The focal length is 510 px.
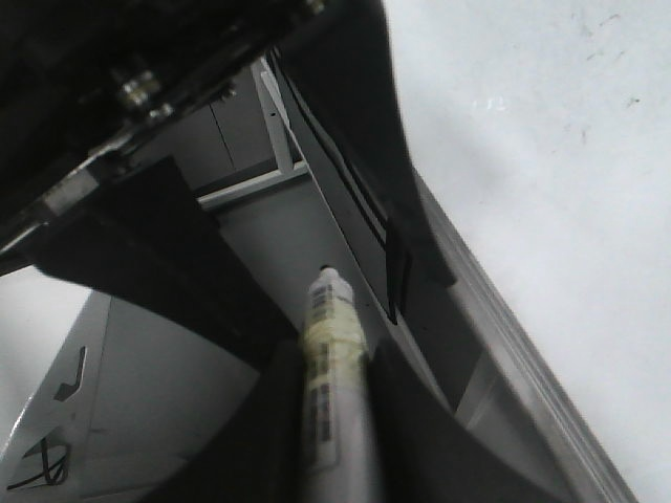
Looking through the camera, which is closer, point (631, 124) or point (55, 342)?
point (631, 124)

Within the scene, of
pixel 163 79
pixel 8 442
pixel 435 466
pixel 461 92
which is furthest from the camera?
pixel 8 442

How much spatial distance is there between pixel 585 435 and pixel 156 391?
885 millimetres

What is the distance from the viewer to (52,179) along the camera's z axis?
0.113m

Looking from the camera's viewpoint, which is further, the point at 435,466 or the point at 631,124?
the point at 631,124

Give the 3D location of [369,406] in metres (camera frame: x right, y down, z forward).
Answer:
(0.005, 0.030, 0.092)

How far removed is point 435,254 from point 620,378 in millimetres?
108

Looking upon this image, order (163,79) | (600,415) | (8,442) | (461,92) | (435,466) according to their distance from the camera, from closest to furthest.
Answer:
1. (435,466)
2. (163,79)
3. (600,415)
4. (461,92)
5. (8,442)

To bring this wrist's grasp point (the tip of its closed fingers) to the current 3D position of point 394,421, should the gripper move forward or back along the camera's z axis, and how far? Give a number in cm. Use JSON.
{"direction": "back", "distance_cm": 3.6}

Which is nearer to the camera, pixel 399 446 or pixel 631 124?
pixel 399 446

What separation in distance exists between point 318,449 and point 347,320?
0.037 meters

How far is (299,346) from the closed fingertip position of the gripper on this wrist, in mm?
14

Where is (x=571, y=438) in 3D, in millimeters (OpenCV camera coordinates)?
(90, 77, 200)

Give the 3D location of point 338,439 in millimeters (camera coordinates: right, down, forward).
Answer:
(0, 31, 82)

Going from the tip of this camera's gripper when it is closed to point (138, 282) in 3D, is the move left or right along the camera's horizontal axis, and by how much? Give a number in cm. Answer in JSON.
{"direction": "left", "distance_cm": 4.7}

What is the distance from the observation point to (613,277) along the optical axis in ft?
0.669

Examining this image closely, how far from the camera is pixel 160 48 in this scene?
4.04 inches

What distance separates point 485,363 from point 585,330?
0.048 meters

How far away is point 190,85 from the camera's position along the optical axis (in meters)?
0.109

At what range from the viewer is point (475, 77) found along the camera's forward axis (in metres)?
0.259

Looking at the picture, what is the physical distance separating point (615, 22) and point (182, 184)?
0.199m

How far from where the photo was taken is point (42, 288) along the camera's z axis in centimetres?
39.0

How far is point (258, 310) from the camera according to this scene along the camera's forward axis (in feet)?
0.405

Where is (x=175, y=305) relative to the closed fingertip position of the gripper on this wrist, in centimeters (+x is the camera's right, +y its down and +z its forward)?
(-4.0, -1.6, 0.6)

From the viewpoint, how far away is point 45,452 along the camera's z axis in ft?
1.442

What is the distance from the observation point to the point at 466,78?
263 mm
